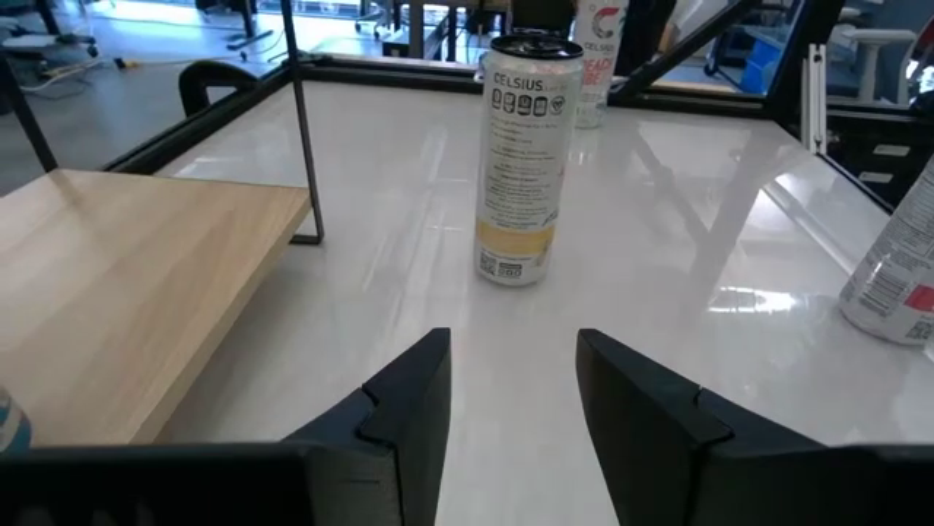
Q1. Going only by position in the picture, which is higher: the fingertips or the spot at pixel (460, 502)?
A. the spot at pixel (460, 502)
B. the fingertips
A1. B. the fingertips

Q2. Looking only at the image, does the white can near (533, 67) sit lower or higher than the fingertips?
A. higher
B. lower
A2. A. higher

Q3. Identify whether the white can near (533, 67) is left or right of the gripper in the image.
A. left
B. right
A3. B. right

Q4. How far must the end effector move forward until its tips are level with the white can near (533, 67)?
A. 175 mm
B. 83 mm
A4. A. 175 mm

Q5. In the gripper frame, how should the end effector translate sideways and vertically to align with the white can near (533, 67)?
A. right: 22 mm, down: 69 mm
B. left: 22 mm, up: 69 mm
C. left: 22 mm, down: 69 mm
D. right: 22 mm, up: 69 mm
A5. D. right: 22 mm, up: 69 mm

